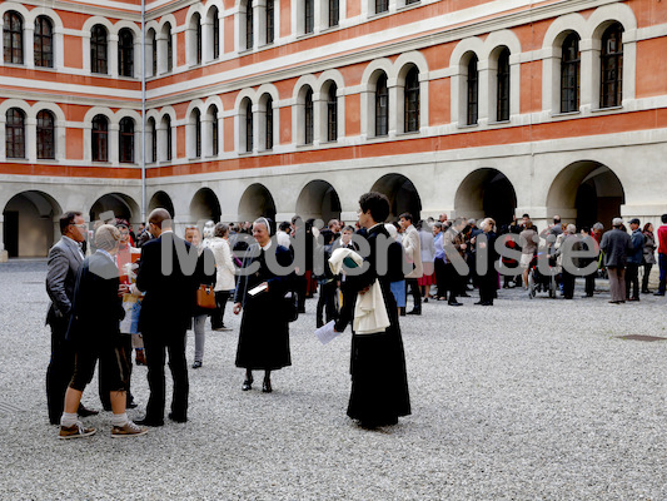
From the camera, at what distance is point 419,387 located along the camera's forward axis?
837 cm

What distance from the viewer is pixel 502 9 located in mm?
22825

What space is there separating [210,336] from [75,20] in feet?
92.7

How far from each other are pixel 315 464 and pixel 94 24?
114 ft

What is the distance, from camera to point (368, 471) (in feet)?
18.2

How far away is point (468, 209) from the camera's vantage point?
81.4 feet

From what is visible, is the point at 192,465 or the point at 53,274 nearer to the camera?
the point at 192,465

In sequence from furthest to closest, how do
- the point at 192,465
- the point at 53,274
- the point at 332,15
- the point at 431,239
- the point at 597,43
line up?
the point at 332,15 → the point at 597,43 → the point at 431,239 → the point at 53,274 → the point at 192,465

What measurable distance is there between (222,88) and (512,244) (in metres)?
18.3

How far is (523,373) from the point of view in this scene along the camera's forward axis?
9.04m

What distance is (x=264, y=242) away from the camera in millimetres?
8401

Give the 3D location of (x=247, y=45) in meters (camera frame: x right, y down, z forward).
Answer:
(-3.48, -8.25, 32.30)

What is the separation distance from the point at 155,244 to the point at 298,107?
23518 mm

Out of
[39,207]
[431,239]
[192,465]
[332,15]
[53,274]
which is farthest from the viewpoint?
[39,207]

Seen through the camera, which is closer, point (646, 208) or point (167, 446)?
point (167, 446)

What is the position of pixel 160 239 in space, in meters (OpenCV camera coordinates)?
(-1.50, -0.09, 6.97)

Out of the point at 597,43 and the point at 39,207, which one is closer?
the point at 597,43

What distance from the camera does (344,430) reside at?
6691mm

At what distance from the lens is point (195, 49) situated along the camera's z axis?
35.0 metres

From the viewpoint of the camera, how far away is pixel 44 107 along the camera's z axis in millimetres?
35519

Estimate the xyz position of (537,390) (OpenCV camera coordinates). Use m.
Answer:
(2.08, 1.42, 8.16)

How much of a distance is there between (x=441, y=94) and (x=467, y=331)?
13556mm

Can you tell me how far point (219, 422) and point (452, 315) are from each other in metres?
8.68
